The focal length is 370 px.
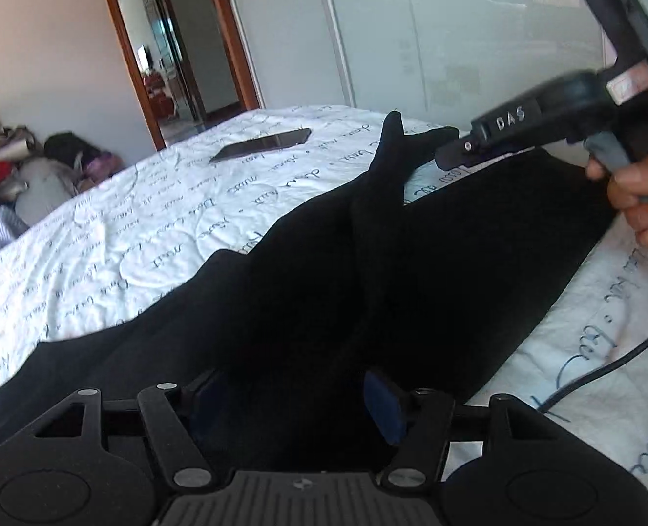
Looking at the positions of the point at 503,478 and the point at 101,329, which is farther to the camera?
the point at 101,329

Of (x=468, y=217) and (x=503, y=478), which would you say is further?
(x=468, y=217)

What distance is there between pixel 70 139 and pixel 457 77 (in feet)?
7.738

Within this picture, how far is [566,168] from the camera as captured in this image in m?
0.313

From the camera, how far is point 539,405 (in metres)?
0.145

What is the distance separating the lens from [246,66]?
1492 millimetres

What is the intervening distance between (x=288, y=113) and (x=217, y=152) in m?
0.189

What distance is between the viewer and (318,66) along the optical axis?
3.562 feet

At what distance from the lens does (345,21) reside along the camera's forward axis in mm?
856

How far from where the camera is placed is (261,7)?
1.156 m

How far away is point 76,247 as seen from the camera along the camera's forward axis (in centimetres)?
42.0

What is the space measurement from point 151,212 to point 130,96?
7.599 feet

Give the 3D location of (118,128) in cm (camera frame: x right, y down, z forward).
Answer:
(-144.1, -98.7, 216.7)

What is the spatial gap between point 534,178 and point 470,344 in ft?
0.711

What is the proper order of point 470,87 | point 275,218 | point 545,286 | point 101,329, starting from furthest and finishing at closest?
point 470,87, point 275,218, point 101,329, point 545,286

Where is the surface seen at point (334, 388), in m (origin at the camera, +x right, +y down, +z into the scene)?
(0.005, 0.058, 0.160)

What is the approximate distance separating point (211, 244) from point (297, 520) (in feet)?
1.024

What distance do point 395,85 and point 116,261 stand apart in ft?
2.622

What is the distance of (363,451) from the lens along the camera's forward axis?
0.451 feet

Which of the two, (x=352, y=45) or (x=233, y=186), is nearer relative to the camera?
(x=233, y=186)

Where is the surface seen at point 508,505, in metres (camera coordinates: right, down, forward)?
(0.034, 0.042, 0.047)

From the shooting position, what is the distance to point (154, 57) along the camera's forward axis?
11.852 ft

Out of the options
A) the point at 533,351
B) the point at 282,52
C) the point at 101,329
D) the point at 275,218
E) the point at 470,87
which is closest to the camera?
the point at 533,351
